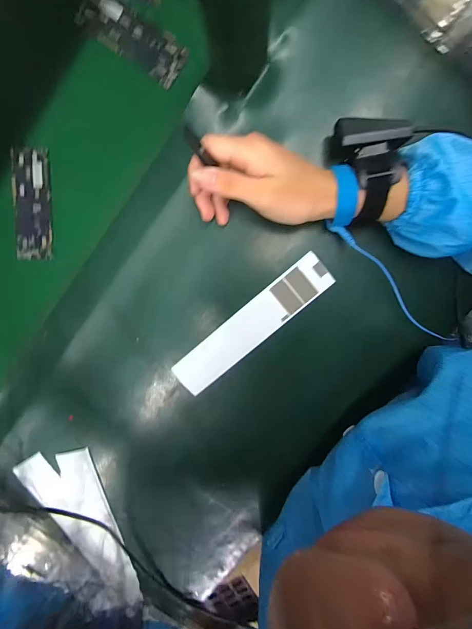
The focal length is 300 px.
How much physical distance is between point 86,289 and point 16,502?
0.987 feet

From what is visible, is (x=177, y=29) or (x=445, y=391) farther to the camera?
(x=177, y=29)

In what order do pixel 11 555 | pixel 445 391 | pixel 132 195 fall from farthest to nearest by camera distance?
pixel 11 555
pixel 132 195
pixel 445 391

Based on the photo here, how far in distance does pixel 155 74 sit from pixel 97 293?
9.87 inches

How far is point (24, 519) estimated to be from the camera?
1.309ft

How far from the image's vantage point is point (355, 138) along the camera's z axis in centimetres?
29.2

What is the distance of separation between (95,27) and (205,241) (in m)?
0.252

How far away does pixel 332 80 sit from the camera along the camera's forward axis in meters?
0.343

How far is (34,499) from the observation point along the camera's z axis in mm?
400

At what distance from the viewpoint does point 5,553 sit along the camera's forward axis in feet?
1.278

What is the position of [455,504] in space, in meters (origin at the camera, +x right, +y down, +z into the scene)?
(0.141, 0.122, 0.194)

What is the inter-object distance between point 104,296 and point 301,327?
9.89 inches

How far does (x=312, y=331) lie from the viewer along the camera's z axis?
404 millimetres

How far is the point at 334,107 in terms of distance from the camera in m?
0.341

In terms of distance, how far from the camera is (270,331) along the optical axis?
1.185 feet

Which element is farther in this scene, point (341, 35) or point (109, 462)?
point (109, 462)

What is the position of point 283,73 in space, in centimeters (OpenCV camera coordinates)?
(5.0, -25.5, 32.1)

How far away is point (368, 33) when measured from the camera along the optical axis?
1.068 feet

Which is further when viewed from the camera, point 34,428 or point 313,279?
point 34,428

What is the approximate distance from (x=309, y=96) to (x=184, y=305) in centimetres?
27.3

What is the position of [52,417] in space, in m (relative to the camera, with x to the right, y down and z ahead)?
(-0.235, 0.131, 0.387)

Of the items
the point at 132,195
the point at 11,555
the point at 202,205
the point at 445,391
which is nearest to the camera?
the point at 445,391

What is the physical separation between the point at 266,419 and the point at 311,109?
0.384 meters
